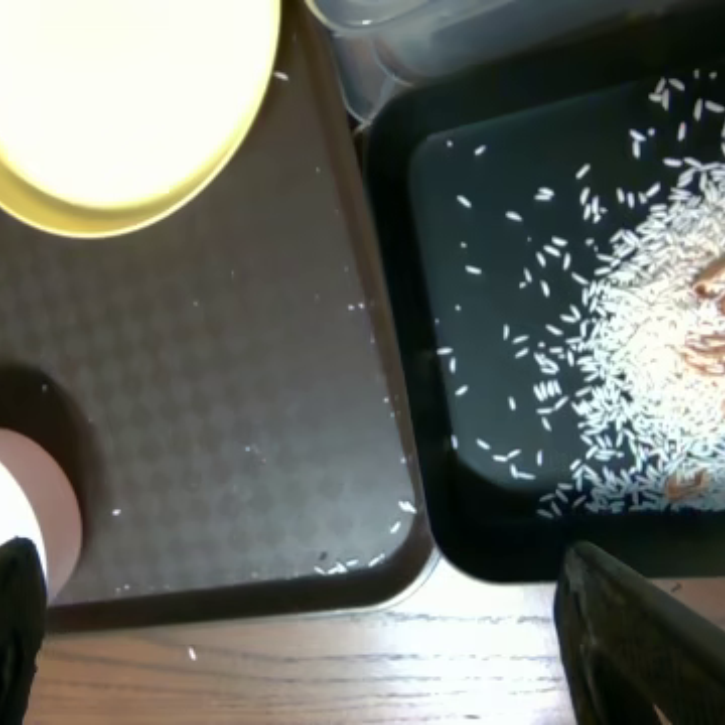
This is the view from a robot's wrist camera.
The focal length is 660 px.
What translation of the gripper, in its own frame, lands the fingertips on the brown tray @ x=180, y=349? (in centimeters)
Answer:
5.6 cm left / 5.7 cm down / 21.9 cm forward
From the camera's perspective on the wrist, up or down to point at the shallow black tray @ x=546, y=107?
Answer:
Up
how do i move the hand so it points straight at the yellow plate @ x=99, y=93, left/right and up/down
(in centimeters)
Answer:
9.4 cm left / 5.7 cm up
